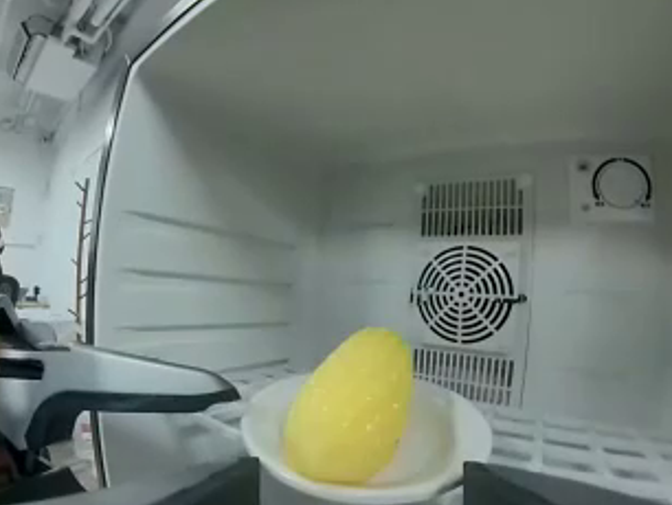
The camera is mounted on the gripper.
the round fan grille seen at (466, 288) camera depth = 26 cm
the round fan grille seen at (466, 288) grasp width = 8 cm
